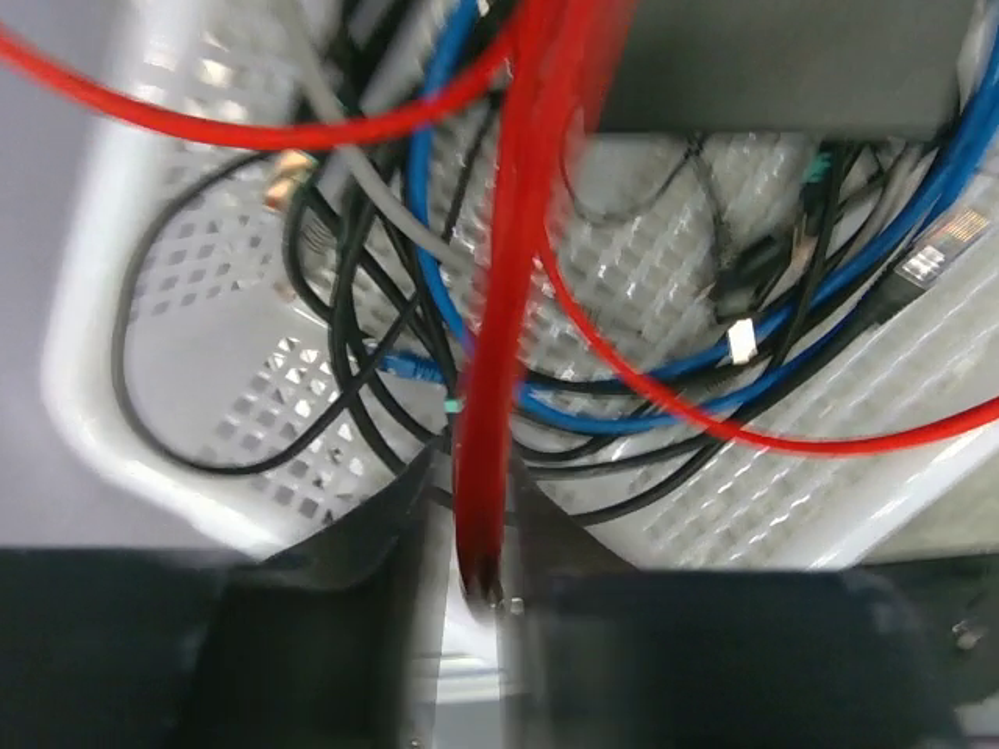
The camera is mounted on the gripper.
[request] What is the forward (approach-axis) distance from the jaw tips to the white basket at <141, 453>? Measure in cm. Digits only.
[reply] 2.8
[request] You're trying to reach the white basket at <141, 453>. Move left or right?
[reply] left
